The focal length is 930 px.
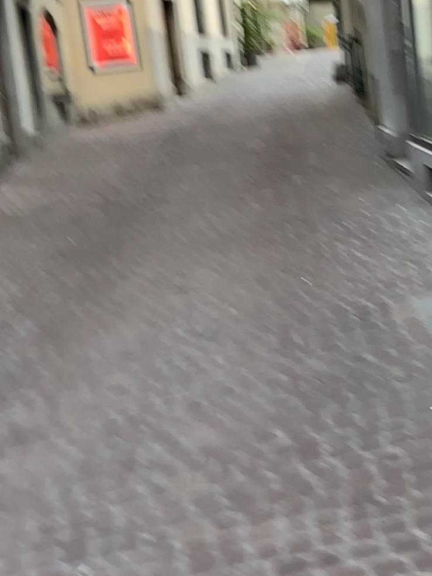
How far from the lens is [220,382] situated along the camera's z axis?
4248 mm

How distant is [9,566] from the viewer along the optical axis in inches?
126

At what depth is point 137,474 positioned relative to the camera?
359 cm

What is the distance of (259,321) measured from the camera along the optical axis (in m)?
4.94

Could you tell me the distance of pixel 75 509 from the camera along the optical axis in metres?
3.44

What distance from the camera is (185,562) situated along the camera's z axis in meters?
2.94

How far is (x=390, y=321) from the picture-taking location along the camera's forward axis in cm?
455

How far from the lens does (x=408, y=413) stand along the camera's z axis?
355cm
